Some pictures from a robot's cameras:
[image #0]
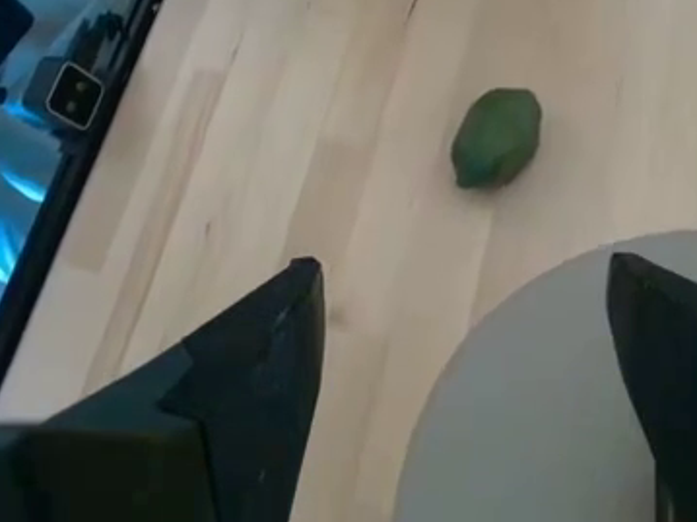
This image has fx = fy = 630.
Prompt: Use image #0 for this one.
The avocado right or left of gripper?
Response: right

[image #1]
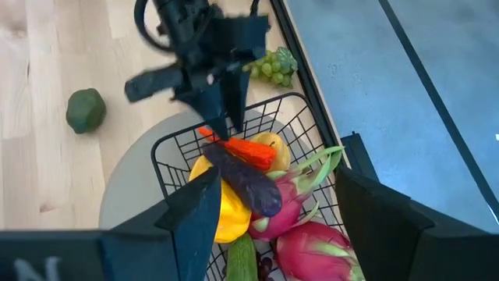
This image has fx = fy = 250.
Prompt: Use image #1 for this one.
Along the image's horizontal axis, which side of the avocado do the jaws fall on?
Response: right

